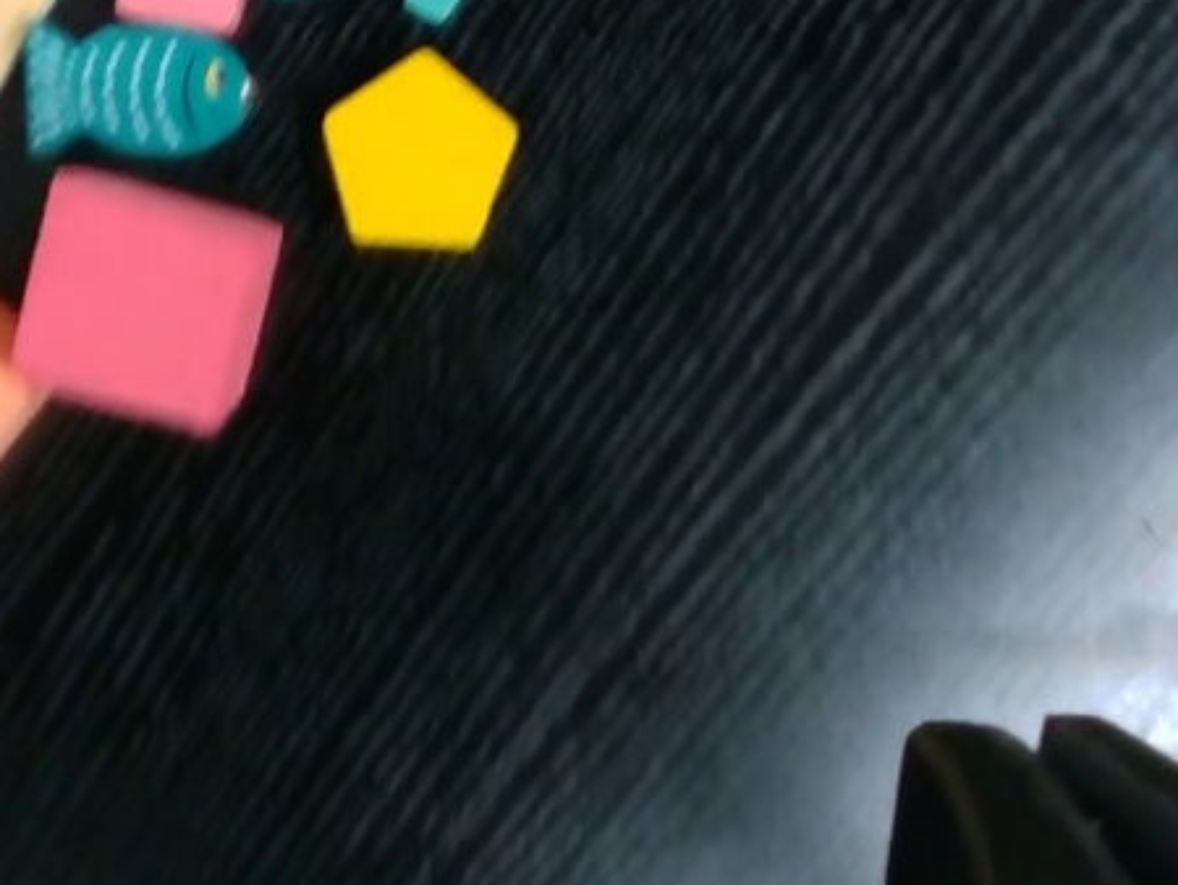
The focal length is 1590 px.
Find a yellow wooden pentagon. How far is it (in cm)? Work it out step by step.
Pixel: (420, 150)
Opposite edges: (413, 247), (424, 49)
Size in pixels = √((424 - 413)² + (247 - 49)²) = 198 px
Real size ≈ 3.4 cm
Depth = focal length × real size / size in pixels = 1590 × 3.4 / 198 = 27.3 cm
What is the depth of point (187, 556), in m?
0.286
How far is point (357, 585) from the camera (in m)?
0.286
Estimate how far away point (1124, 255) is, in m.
0.274
